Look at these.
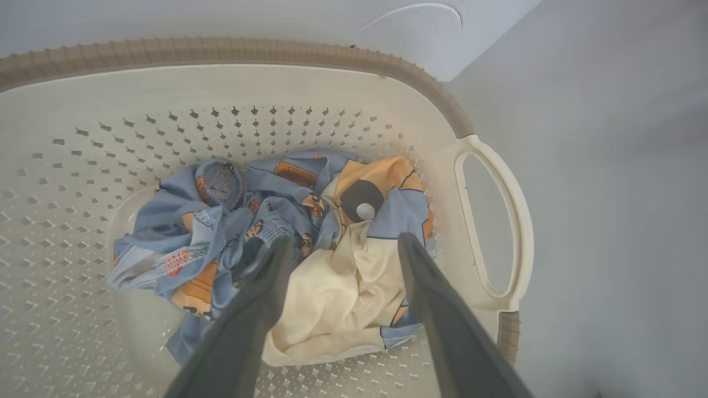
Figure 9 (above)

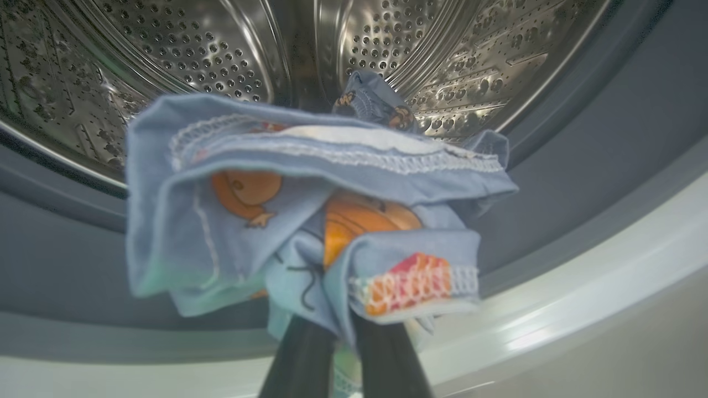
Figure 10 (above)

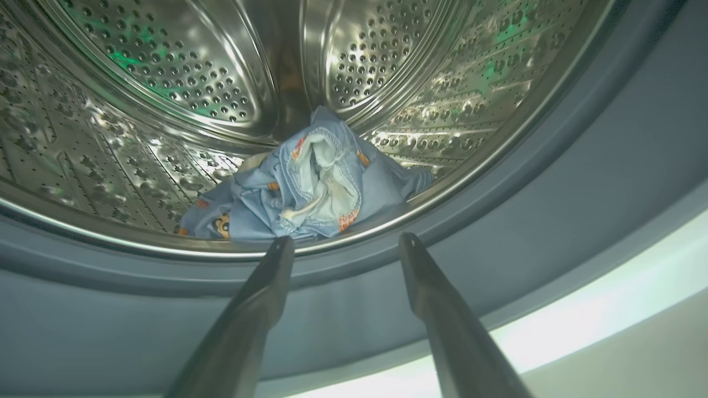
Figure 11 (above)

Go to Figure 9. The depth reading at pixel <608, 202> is 39.5 centimeters.
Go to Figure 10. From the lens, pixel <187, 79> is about 33.0 centimeters away.
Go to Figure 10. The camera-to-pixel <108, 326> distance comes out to 10.3 centimeters.
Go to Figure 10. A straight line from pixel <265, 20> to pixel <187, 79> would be 12.1 centimeters long.
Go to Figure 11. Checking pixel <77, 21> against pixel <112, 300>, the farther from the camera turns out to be pixel <77, 21>.
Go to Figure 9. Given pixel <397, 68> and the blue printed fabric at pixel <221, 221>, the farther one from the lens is the blue printed fabric at pixel <221, 221>.
